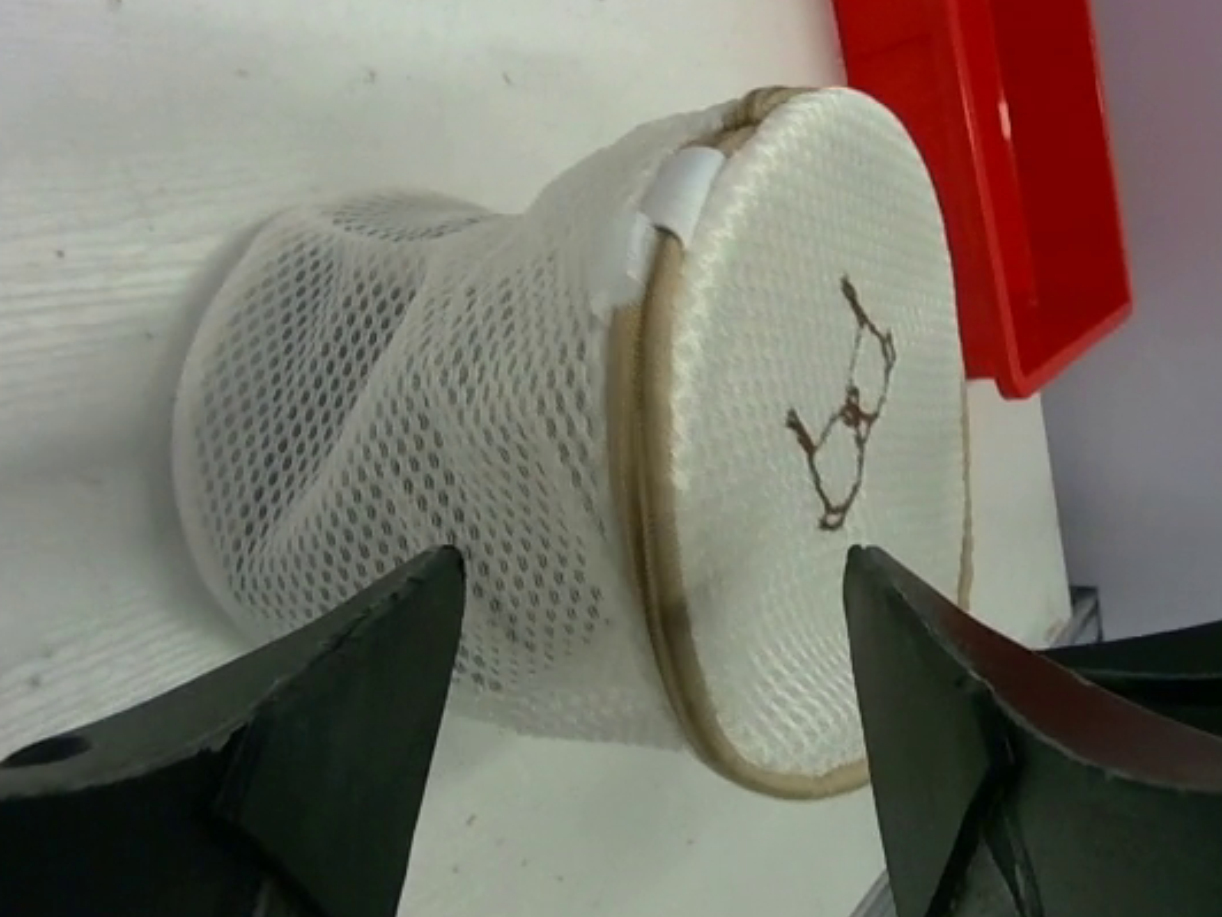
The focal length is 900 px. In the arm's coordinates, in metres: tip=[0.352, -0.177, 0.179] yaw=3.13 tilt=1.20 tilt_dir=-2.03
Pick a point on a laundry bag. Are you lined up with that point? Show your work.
Laundry bag: pixel (651, 391)
Where the gripper would land, going straight down: (658, 552)
Error right in the image ≈ -0.006 m
Error up in the image ≈ 0.026 m
Image right, in the arm's axes = (cos(yaw), sin(yaw)) = (cos(3.13), sin(3.13)) = (-1.000, 0.012)
Image up, in the arm's axes = (-sin(yaw), cos(yaw)) = (-0.012, -1.000)
Move = error right × image right + error up × image up = -0.006 × (-1.000, 0.012) + 0.026 × (-0.012, -1.000) = (0.006, -0.026) m
Target = tip + move = (0.352, -0.177) + (0.006, -0.026) = (0.358, -0.203) m
Length of the move = √(0.006² + (-0.026)²) = 0.027 m
Lined up (within 0.02 m)? 0.027 ≥ 0.02, so no
